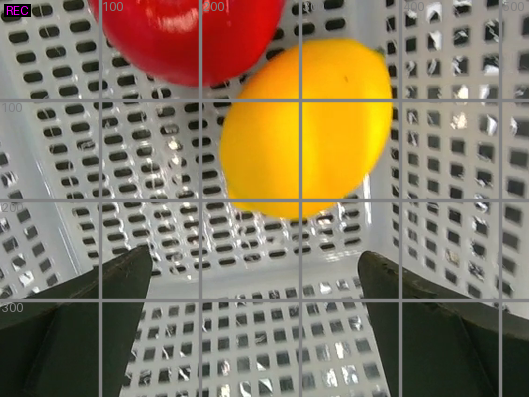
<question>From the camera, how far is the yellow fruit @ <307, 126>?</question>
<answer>About 14.2 cm from the camera.</answer>
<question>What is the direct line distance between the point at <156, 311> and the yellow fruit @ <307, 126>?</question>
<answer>The distance is about 14.2 cm.</answer>
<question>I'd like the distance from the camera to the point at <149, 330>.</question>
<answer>20.2 cm from the camera.</answer>
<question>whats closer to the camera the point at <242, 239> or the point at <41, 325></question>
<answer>It looks like the point at <41, 325> is nearer.</answer>
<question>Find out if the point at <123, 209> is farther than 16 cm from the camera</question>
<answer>Yes</answer>
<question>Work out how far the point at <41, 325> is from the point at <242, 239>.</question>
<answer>I get 15.3 cm.</answer>
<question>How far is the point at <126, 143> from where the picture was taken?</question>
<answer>I'd estimate 20.3 cm.</answer>
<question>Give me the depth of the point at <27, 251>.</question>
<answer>About 19.5 cm.</answer>
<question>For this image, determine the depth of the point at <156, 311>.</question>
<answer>Roughly 21.2 cm from the viewpoint.</answer>
